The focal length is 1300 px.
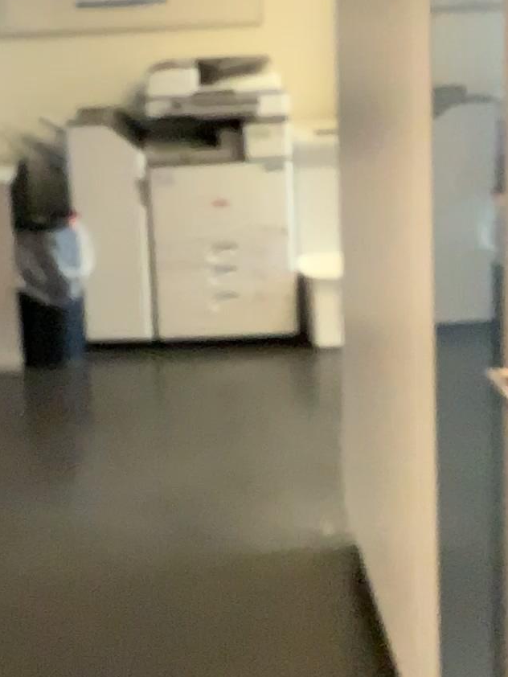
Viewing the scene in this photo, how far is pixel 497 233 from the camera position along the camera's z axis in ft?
6.05

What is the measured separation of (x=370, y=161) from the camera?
2725mm

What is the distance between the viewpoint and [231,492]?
3888 millimetres

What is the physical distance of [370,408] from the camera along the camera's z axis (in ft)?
9.48

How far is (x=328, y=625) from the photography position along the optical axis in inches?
123
